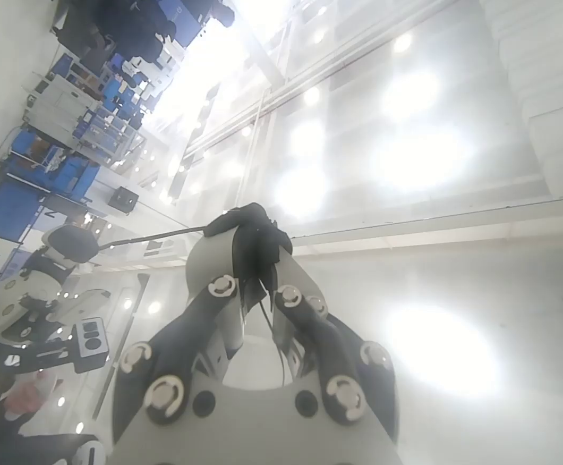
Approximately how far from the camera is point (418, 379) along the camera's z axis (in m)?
4.792

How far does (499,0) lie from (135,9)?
6.565 meters

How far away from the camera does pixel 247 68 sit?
1137.1 cm

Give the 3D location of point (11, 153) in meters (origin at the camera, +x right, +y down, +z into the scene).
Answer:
(-5.222, -1.521, 4.112)

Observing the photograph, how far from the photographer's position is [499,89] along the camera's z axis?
5.704 meters

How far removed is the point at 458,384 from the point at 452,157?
4610 millimetres

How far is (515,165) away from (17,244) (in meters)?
10.196

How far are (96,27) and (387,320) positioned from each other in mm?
6897

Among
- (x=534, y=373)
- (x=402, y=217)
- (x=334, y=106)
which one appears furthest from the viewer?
(x=334, y=106)

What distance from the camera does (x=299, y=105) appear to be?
9657mm

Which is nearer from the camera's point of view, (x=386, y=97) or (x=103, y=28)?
(x=103, y=28)

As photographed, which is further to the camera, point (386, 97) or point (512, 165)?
point (386, 97)

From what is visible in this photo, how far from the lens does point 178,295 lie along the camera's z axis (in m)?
8.947

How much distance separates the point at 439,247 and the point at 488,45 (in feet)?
16.598

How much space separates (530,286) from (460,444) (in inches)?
115.48

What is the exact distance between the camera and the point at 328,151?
7848 mm

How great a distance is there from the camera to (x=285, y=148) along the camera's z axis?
908.3 cm

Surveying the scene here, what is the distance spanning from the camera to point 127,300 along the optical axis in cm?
994.4

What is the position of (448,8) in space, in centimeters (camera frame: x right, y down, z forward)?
(461.2, -627.6, 718.2)

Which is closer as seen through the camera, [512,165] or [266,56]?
[512,165]

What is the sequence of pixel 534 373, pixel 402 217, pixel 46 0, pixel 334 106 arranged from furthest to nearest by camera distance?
pixel 334 106, pixel 402 217, pixel 534 373, pixel 46 0

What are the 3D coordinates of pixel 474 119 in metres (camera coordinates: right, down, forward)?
(4.260, -2.515, 5.756)

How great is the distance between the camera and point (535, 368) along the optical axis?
4144 millimetres
